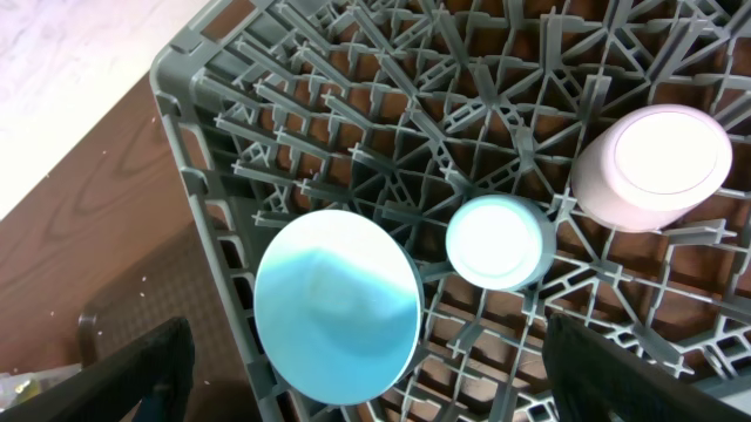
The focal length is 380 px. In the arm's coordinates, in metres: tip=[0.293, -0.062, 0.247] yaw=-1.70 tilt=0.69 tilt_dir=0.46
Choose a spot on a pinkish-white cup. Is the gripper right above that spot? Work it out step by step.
Pinkish-white cup: at (653, 165)
Where the gripper would land: (494, 285)
Error right in the image ≈ 0.094 m
Error up in the image ≈ 0.072 m
Image right, in the arm's axes = (cos(yaw), sin(yaw)) = (cos(-1.70), sin(-1.70)) = (-0.129, -0.992)
Image up, in the arm's axes = (-sin(yaw), cos(yaw)) = (0.992, -0.129)
Move = error right × image right + error up × image up = 0.094 × (-0.129, -0.992) + 0.072 × (0.992, -0.129) = (0.059, -0.103) m
New position = tip + move = (0.293, -0.062) + (0.059, -0.103) = (0.352, -0.165) m
Distance to move = √(0.059² + (-0.103)²) = 0.119 m
Lined up (within 0.02 m)? 0.119 ≥ 0.02, so no
